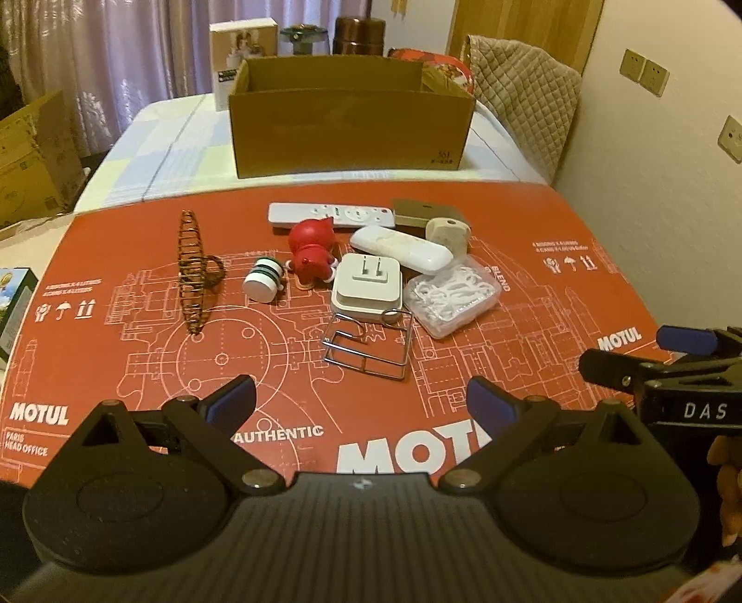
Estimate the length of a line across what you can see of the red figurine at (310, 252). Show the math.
True span ≈ 6.3 cm
Endpoints: (307, 219), (313, 284)
Span in the image = √((313 − 307)² + (284 − 219)²) = 65 px
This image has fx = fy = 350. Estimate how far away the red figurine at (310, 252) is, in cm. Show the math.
Distance from the camera = focal length × true span ÷ span in the image = 350 × 6.3 ÷ 65 = 33.9 cm
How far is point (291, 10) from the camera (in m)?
1.080
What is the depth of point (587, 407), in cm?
26.5
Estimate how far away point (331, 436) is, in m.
0.241
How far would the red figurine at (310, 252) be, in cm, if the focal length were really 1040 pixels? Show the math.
Distance from the camera = focal length × true span ÷ span in the image = 1040 × 6.3 ÷ 65 = 100.8 cm
